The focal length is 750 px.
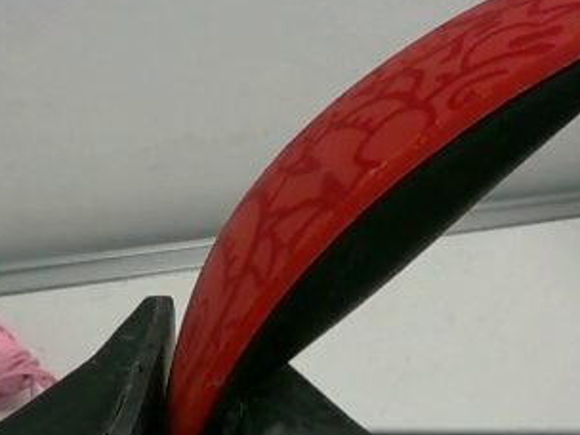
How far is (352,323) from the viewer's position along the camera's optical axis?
2.765ft

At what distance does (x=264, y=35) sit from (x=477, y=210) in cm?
42.8

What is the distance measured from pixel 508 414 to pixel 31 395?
488mm

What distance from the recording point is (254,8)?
0.714m

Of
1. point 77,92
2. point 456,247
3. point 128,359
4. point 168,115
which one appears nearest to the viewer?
point 128,359

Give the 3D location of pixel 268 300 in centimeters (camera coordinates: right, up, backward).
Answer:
(-0.2, -0.9, -7.7)

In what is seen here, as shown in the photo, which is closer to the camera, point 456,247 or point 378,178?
point 378,178

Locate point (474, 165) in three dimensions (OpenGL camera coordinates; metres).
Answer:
(0.019, 0.005, -0.078)

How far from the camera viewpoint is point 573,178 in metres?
1.074

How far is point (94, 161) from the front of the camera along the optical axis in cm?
78.5

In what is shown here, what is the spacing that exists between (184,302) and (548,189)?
559 millimetres

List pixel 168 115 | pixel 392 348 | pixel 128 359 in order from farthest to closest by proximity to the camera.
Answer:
pixel 392 348
pixel 168 115
pixel 128 359

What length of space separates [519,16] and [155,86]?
69.1 cm

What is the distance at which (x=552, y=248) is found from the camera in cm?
98.3

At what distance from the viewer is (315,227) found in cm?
7.5

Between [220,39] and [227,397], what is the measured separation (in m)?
0.676

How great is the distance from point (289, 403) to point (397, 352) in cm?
75.8

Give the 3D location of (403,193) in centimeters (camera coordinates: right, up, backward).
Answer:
(1.1, 0.2, -7.6)

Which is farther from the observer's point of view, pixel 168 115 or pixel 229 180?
pixel 229 180

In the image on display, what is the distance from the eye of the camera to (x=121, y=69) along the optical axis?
0.715 metres

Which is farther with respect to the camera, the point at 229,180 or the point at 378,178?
the point at 229,180

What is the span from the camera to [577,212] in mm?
1052

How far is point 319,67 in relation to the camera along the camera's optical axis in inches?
31.22
